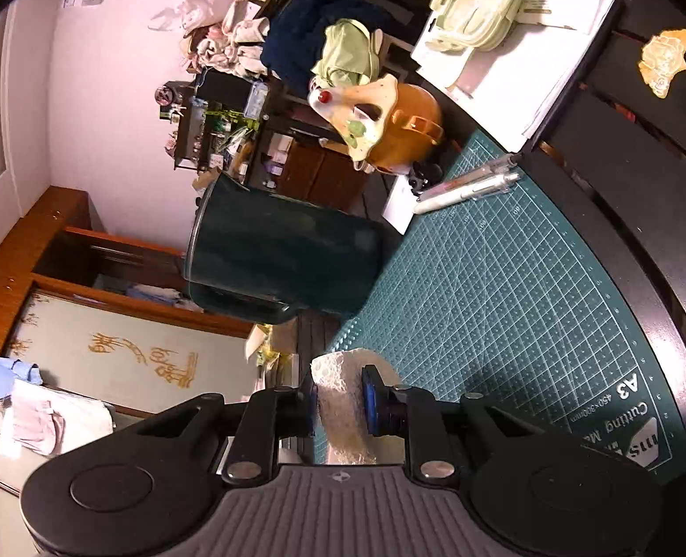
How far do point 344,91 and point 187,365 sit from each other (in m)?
1.934

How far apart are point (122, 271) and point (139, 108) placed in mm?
1533

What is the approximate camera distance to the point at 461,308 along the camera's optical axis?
24.5cm

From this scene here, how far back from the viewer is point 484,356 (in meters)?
0.208

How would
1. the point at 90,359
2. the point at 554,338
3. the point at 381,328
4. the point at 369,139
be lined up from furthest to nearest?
the point at 90,359
the point at 381,328
the point at 369,139
the point at 554,338

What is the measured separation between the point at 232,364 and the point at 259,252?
179.6 cm

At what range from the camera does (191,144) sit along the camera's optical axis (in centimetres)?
205.7

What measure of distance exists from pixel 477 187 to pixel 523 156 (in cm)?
4.8

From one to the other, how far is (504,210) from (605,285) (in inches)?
4.08

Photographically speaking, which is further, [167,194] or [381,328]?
[167,194]

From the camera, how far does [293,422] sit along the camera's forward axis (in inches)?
3.50

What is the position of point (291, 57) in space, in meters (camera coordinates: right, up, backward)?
(-0.201, 0.871, -1.063)

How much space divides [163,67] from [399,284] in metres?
2.331

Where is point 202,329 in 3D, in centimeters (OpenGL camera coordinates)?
(-94.2, -32.9, -203.3)

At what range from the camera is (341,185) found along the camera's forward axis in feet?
6.893

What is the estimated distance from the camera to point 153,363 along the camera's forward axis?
5.628 feet

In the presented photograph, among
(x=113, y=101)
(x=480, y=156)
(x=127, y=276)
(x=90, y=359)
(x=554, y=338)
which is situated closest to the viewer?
(x=554, y=338)

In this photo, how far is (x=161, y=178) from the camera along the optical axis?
223.6 centimetres

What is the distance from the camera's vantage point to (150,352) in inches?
69.03

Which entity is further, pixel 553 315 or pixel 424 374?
pixel 424 374

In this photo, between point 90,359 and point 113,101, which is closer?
point 90,359

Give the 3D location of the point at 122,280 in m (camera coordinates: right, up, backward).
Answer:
(-2.115, 0.014, -2.644)

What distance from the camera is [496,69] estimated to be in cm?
24.0
